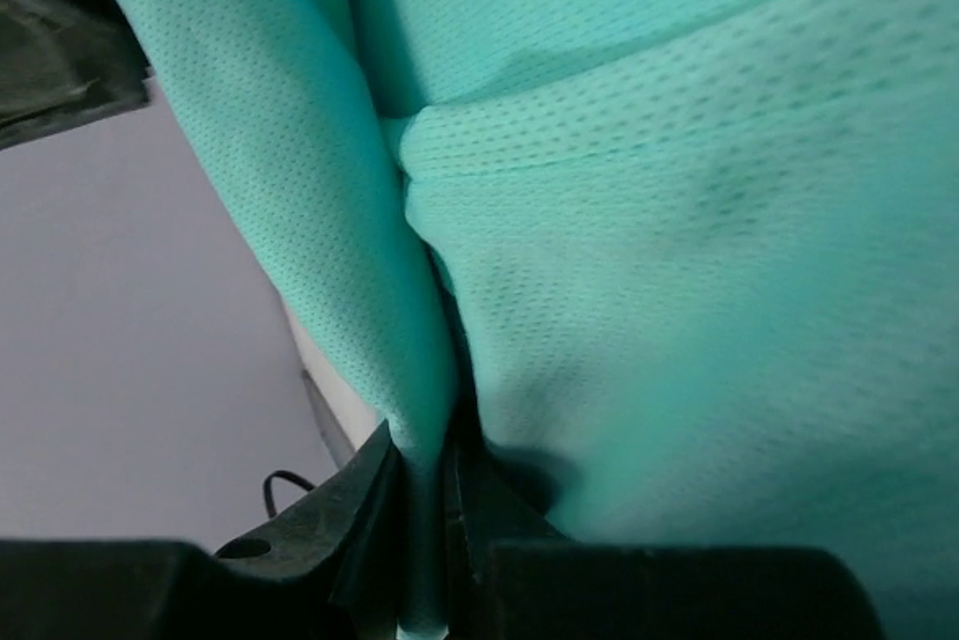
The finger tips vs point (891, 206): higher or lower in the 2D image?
The finger tips are lower in the 2D image.
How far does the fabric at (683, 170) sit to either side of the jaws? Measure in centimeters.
Something like 2.6 cm to the right.
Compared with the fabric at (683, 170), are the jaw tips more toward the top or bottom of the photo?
The jaw tips are closer to the bottom edge than the fabric at (683, 170).
